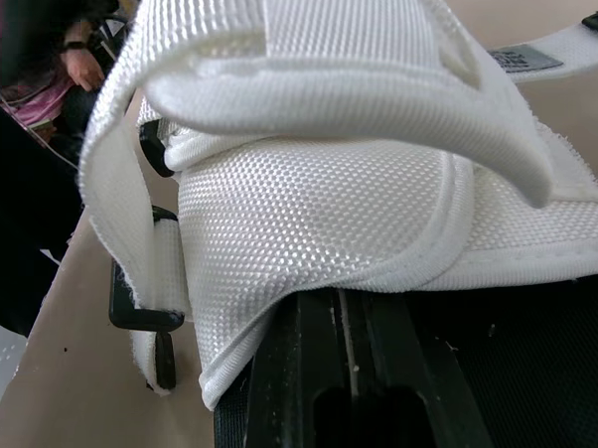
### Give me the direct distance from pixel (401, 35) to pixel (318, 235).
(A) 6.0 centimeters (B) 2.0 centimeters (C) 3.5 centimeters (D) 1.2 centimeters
C

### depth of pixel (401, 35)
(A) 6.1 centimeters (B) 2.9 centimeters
A

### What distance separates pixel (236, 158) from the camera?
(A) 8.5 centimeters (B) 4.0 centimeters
A

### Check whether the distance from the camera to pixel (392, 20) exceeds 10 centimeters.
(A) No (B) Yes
A

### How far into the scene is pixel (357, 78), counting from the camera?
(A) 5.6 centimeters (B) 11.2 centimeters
A

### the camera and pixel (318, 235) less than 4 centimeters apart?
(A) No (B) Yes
A

